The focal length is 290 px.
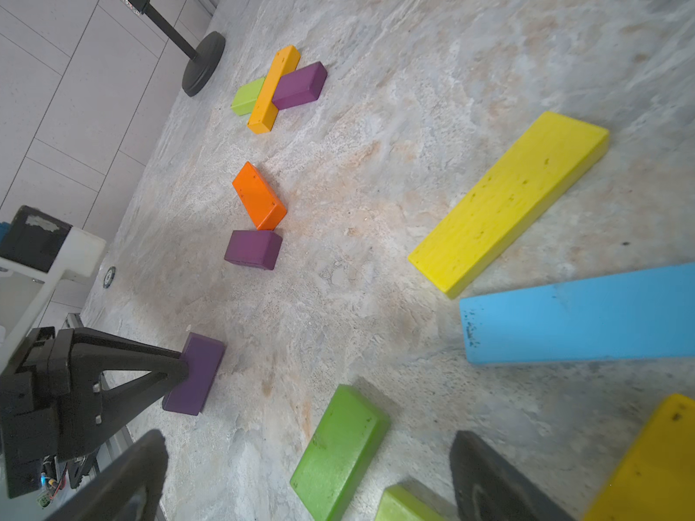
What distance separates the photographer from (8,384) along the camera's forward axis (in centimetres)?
13.2

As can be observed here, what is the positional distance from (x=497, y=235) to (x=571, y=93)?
0.08m

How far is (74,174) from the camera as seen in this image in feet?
1.80

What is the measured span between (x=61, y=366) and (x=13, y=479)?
0.06 m

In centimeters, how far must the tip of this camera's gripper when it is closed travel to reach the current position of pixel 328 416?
7.6

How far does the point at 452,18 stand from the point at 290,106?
0.16 meters

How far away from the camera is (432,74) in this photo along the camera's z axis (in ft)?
0.74

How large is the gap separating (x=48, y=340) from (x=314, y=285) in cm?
18.9

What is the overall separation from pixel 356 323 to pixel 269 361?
3.13 inches

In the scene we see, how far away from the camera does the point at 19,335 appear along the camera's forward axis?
0.15 metres

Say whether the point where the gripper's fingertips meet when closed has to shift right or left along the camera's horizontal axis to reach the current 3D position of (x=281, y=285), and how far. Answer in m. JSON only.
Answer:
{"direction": "left", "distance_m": 0.043}

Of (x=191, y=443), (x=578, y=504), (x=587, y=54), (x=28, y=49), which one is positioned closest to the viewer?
(x=578, y=504)

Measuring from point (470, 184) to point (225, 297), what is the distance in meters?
0.23

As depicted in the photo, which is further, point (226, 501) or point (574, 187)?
point (226, 501)

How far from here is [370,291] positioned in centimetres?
19.1

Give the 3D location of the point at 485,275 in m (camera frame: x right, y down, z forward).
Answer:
(0.068, 0.008, 0.159)

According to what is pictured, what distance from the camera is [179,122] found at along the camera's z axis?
547 mm

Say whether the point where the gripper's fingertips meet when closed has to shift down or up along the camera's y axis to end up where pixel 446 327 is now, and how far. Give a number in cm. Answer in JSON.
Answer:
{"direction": "up", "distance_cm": 2.2}

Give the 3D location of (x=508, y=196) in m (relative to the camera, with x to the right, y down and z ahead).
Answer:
(0.075, -0.028, 0.154)

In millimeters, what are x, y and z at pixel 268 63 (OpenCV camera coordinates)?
(-110, -247, 395)

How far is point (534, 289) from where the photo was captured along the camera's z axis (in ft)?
0.44

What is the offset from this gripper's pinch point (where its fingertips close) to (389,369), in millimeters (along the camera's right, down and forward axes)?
(35, 2, 76)

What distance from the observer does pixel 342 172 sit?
0.798 ft

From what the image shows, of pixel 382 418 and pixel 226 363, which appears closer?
pixel 382 418

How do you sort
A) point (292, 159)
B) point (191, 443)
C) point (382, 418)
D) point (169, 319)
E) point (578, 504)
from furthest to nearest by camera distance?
point (169, 319) → point (292, 159) → point (191, 443) → point (382, 418) → point (578, 504)

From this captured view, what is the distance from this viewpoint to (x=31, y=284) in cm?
15.5

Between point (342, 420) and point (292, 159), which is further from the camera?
point (292, 159)
